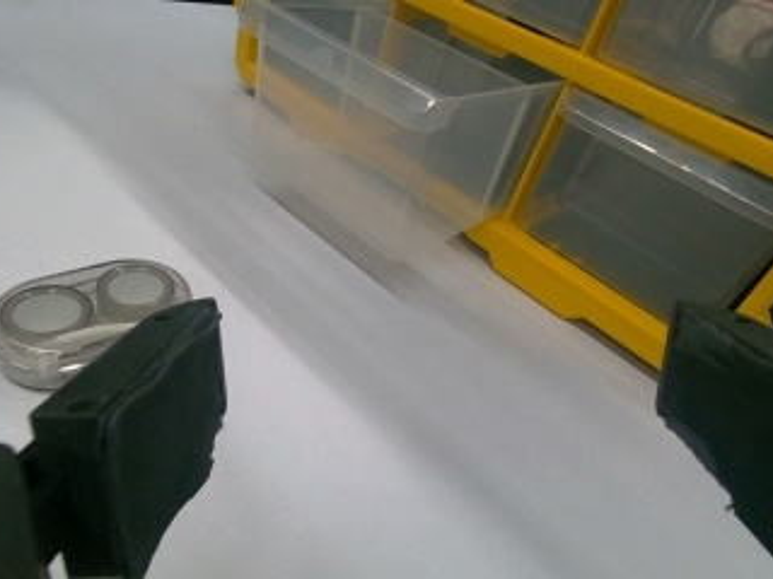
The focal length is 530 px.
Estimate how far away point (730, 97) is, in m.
0.216
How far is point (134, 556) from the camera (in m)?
0.064
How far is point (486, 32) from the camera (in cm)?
27.3
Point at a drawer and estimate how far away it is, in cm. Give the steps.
Pixel: (665, 218)
Edge pixels: (546, 164), (760, 271)
Size in the image = sqrt((760 - 546)^2 + (271 - 164)^2) = 239 px
True size: about 10.9 cm
Depth = focal length * true size / size in the image = 530 * 10.9 / 239 = 24.2 cm
